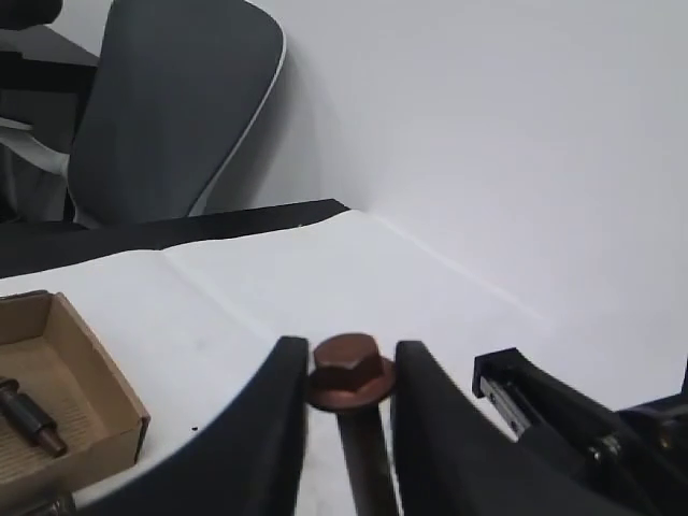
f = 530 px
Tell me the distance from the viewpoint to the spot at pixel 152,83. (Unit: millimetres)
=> around 1014 mm
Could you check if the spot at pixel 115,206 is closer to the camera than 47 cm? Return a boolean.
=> false
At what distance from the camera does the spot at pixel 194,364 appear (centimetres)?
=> around 45.0 cm
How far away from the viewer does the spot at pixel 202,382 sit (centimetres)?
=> around 43.5 cm
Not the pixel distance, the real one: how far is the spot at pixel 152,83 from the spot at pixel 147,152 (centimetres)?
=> around 13.1 cm
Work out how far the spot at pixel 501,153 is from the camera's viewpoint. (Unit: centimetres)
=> around 75.2 cm
